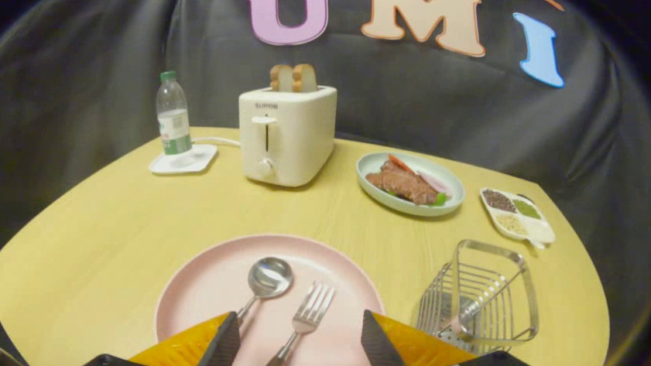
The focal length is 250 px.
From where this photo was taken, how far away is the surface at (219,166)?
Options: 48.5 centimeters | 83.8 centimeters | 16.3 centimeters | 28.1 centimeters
48.5 centimeters
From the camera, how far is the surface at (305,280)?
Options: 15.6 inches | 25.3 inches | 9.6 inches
9.6 inches
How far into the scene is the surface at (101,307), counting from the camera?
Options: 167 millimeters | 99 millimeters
167 millimeters
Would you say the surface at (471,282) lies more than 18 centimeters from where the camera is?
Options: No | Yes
Yes
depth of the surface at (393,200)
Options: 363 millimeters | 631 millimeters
363 millimeters
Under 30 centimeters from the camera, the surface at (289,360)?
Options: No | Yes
Yes
